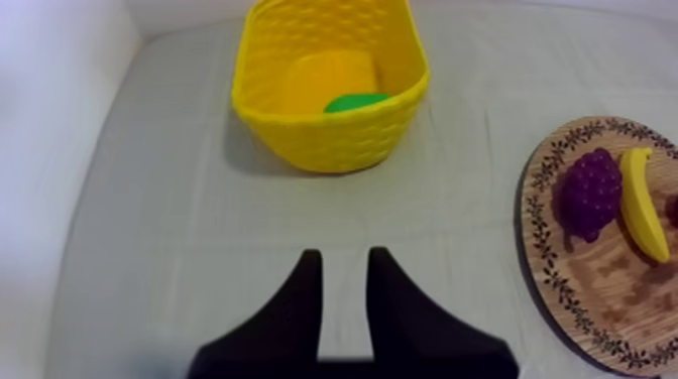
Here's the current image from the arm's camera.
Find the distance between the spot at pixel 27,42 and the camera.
The depth of the spot at pixel 27,42 is 35.0cm.

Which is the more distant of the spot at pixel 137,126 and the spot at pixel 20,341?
Depth comparison of the spot at pixel 137,126 and the spot at pixel 20,341: the farther is the spot at pixel 137,126.

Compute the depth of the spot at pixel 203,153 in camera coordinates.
Along the camera's viewing axis, the spot at pixel 203,153 is 47.2cm out.

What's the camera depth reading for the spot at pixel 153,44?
Measured from the camera, the spot at pixel 153,44 is 61.1cm away.

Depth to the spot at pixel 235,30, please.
The distance between the lens and the spot at pixel 235,30 is 58.7cm.

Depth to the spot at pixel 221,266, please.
Along the camera's viewing axis, the spot at pixel 221,266 is 39.6cm out.

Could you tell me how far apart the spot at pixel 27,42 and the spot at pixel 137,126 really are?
The distance of the spot at pixel 27,42 from the spot at pixel 137,126 is about 21.3cm.

